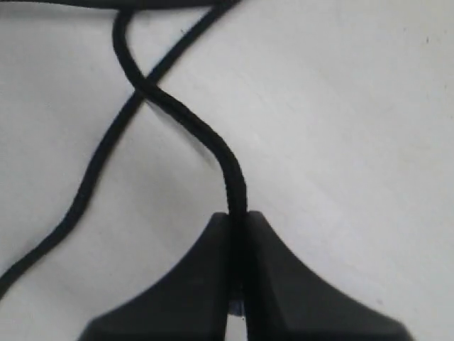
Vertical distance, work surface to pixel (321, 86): 0 centimeters.
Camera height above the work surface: 20 centimeters.
